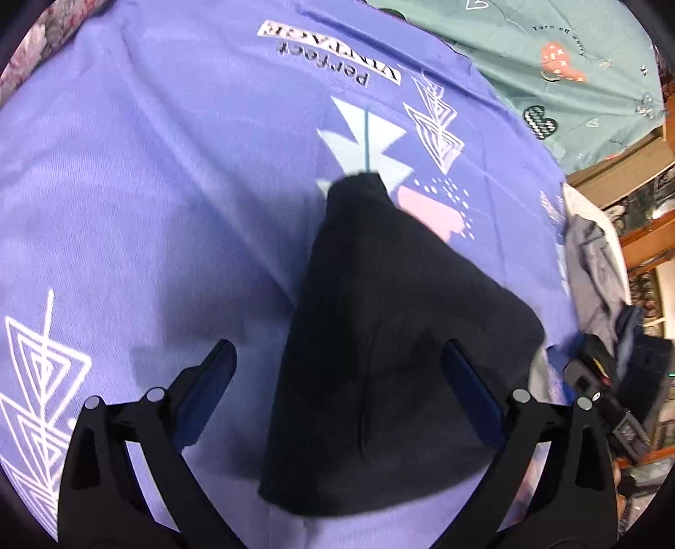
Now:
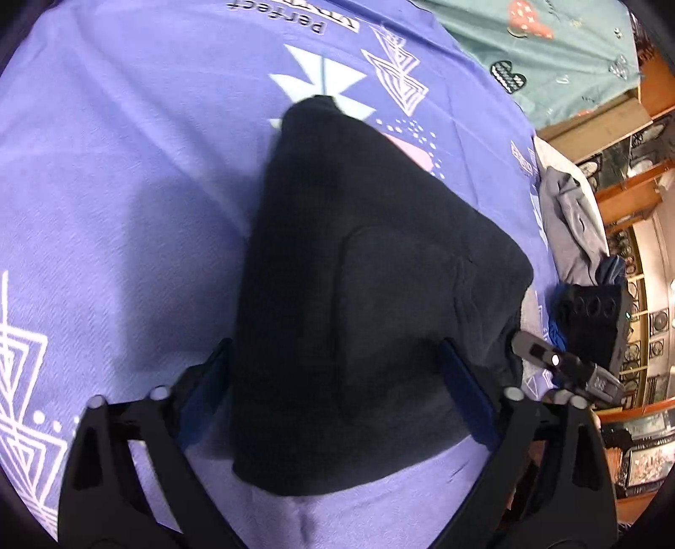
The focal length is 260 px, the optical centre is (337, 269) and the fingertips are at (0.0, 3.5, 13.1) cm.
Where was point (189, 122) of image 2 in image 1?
[241, 179]
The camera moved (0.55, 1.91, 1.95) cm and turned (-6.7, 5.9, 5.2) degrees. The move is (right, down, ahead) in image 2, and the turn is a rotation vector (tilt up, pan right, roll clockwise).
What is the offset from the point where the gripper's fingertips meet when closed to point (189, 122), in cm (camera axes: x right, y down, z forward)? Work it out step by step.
Match in image 1: (241, 179)
Lens distortion: too large to triangulate
Estimated depth ~ 11.9 cm
Right of the camera ~ -8.9 cm
Down from the camera ~ -8.8 cm
Offset = (right, down, depth) - fingertips = (-8.9, -8.8, 11.9) - (0.0, 3.5, 13.1) = (-8.9, -12.3, -1.2) cm
Is that point where the fingertips would close? no
